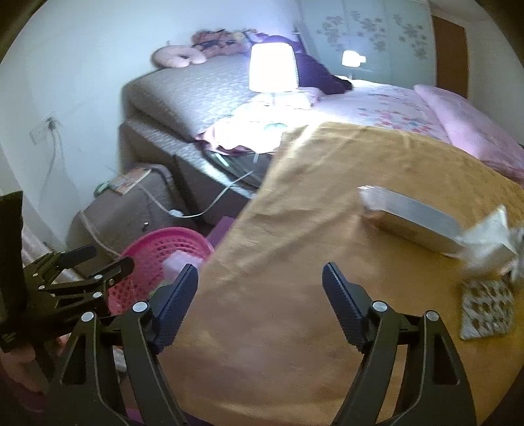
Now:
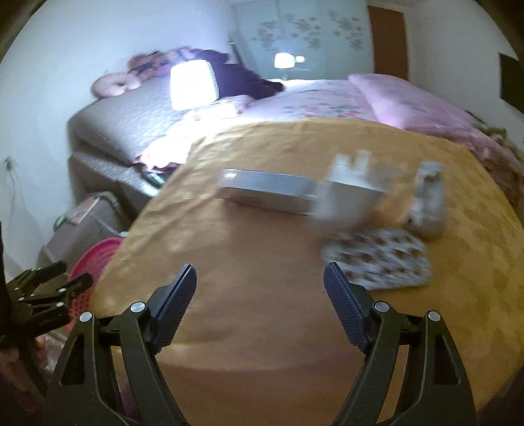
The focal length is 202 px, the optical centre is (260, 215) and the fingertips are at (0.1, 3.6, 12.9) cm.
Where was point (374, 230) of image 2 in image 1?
[491, 281]
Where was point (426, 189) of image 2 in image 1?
[521, 247]
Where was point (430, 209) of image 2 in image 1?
[520, 266]
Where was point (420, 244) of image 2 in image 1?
[511, 297]
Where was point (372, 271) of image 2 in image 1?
[488, 320]
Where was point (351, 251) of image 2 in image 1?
[478, 300]
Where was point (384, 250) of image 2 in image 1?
[495, 301]
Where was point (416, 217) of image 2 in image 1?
[513, 272]
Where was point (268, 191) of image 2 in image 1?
[426, 227]
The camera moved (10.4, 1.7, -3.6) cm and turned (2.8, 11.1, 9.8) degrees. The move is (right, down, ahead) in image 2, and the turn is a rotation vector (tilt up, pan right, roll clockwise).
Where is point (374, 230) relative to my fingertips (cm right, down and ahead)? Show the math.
Match in image 1: (491, 281)
Lens distortion: too large to triangulate
Depth ≈ 15.5 cm
Right of the camera ≈ 9.8 cm
Down from the camera ≈ 1.3 cm
From the fingertips = (right, down, depth) - fingertips = (9.8, 1.3, 15.5) - (0.1, 3.6, 12.9) = (9.7, -2.3, 2.6) cm
Would closing now pinch that exact spot? no
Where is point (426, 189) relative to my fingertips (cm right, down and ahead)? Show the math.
Match in image 1: (521, 247)
Lens distortion: too large to triangulate
Depth ≈ 14.8 cm
Right of the camera ≈ 16.4 cm
Down from the camera ≈ -2.6 cm
From the fingertips = (right, down, depth) - fingertips = (16.4, -2.6, 14.8) - (0.1, 3.6, 12.9) = (16.3, -6.2, 1.9) cm
Would closing now pinch that exact spot? no
